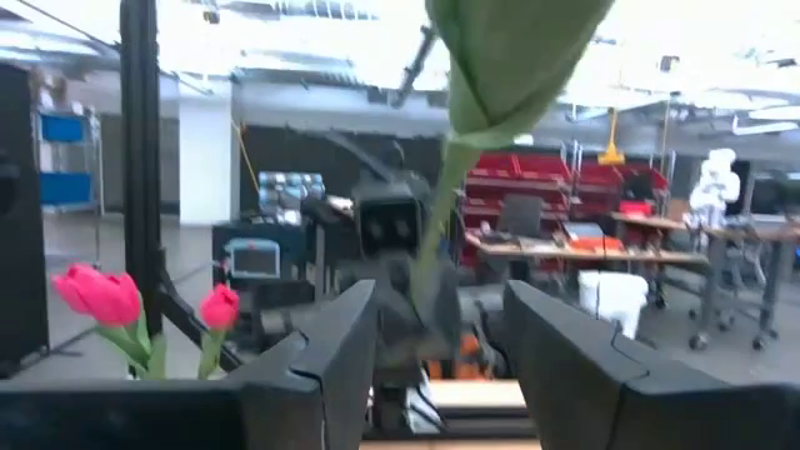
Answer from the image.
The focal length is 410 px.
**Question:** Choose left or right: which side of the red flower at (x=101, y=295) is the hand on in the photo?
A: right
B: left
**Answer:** A

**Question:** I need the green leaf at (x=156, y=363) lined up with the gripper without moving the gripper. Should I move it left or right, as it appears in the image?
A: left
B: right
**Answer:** B

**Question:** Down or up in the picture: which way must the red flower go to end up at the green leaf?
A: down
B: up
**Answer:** A

